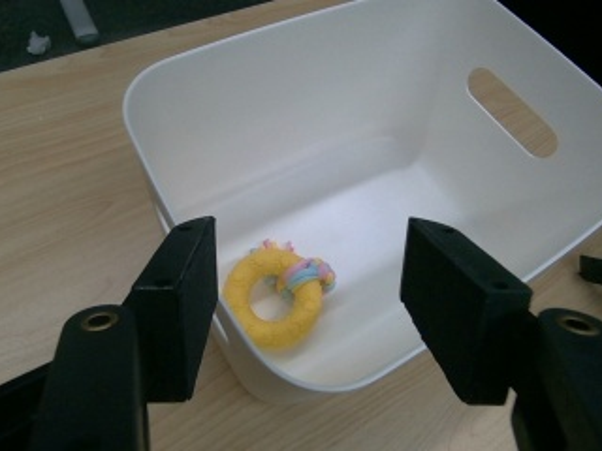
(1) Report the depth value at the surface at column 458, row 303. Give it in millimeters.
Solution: ~81 mm.
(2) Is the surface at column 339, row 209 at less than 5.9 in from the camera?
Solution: No.
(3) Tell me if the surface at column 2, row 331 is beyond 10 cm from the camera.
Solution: Yes.
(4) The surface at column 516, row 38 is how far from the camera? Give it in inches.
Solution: ~11.3 in.
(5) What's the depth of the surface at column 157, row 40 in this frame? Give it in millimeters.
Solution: ~415 mm.
